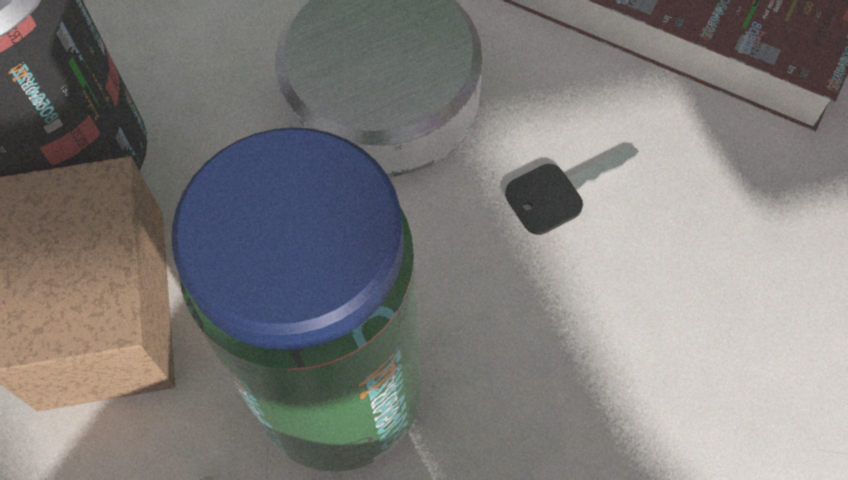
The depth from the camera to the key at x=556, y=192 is 41 centimetres.
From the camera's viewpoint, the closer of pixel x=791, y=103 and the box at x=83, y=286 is the box at x=83, y=286.
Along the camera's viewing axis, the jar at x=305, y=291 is 24 centimetres out.
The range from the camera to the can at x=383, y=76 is 40 centimetres.
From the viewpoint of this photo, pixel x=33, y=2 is 31 centimetres away.
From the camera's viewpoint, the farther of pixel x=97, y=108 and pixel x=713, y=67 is pixel x=713, y=67.
